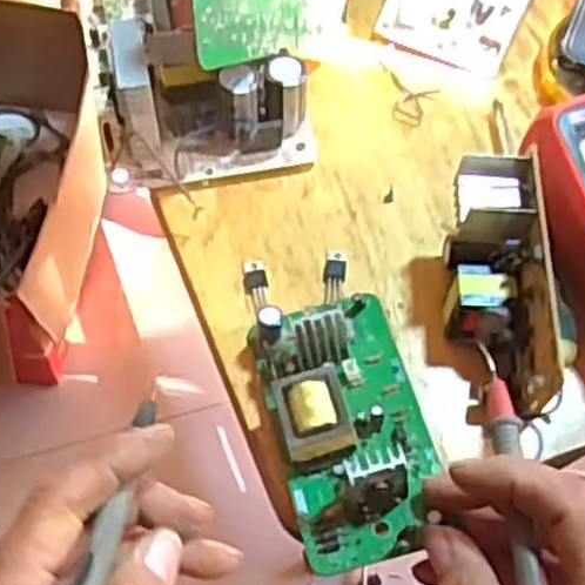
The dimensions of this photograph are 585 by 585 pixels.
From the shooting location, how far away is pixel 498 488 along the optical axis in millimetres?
321

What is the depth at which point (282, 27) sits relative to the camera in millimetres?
462

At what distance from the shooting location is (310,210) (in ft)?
1.515

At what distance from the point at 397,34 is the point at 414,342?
0.612 ft

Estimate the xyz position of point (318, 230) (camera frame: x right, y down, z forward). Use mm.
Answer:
(13, -30, 457)

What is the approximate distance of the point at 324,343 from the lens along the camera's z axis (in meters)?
0.397

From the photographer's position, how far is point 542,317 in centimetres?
37.5

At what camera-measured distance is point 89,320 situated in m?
1.040

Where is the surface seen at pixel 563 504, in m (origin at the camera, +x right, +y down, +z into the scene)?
(0.093, 0.073, 0.304)

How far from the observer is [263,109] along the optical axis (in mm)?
472

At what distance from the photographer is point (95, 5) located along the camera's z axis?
0.525 metres

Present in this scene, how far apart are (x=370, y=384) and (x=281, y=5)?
0.645ft

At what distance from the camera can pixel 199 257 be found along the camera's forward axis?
0.449 metres

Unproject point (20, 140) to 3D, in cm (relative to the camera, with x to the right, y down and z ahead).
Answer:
(-33.0, -18.2, 109.7)

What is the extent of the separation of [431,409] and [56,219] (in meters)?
0.584
